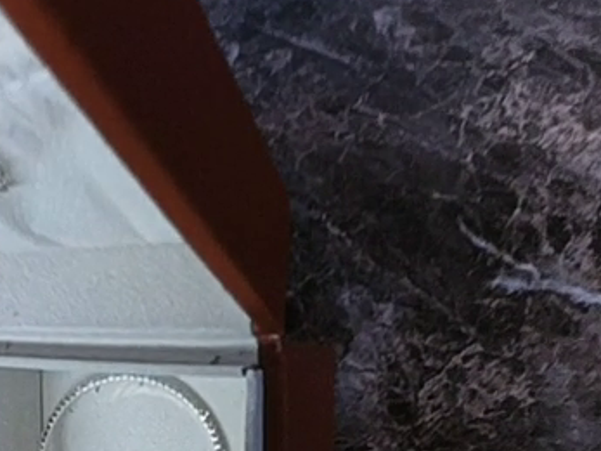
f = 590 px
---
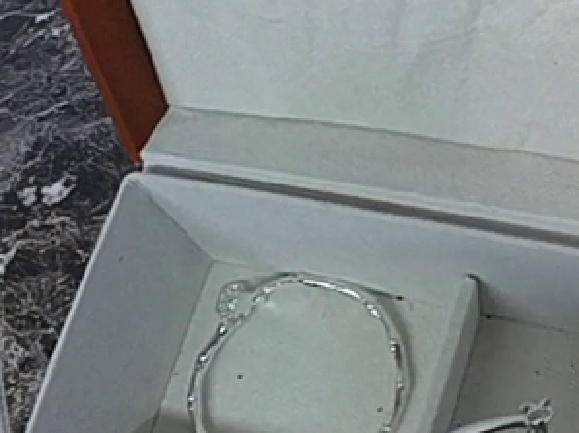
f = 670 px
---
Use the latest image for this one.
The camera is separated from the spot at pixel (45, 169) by 27 centimeters.
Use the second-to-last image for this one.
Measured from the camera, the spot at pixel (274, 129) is 17 centimeters away.
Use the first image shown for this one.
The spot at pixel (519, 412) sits 14 centimeters from the camera.
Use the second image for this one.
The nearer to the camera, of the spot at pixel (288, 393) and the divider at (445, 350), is the divider at (445, 350).
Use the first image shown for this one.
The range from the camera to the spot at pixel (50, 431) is 16 centimeters.
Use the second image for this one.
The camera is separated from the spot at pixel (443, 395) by 15 centimeters.
